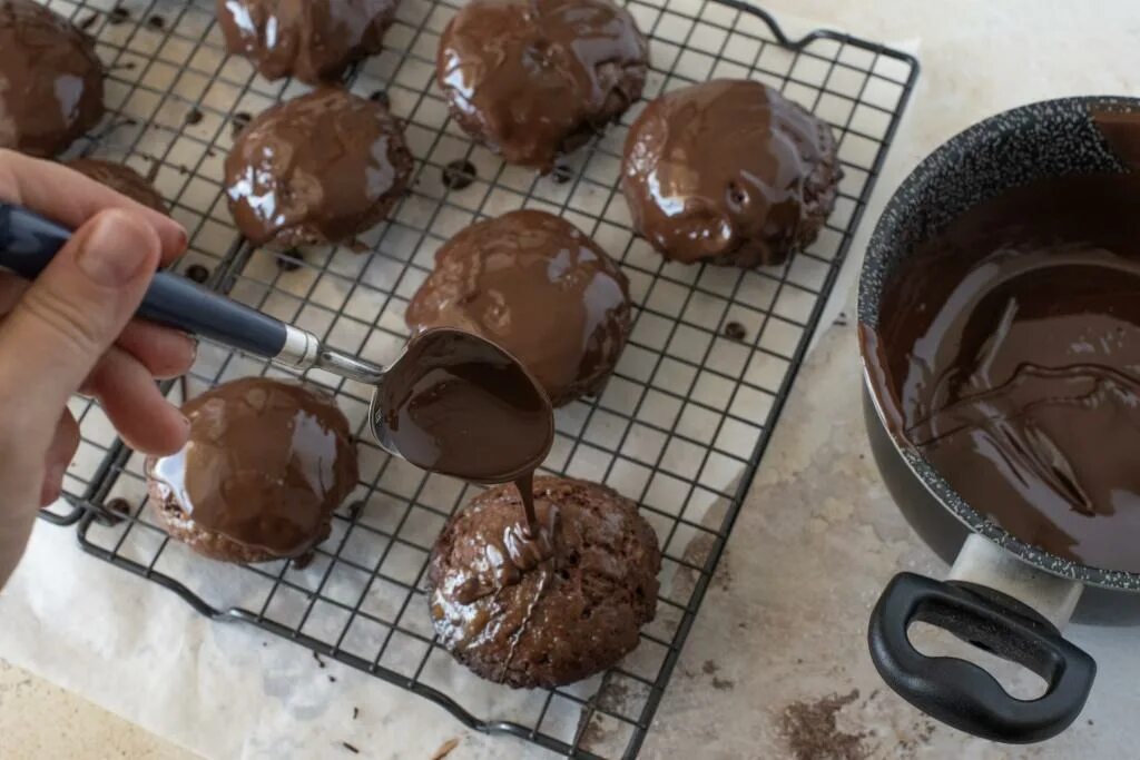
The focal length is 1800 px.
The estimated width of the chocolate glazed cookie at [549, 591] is 6.8 cm.
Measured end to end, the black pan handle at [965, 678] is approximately 6.2 cm.
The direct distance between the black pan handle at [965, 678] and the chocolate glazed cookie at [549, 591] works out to 15.6 cm.
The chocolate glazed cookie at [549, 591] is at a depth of 59.3 cm.
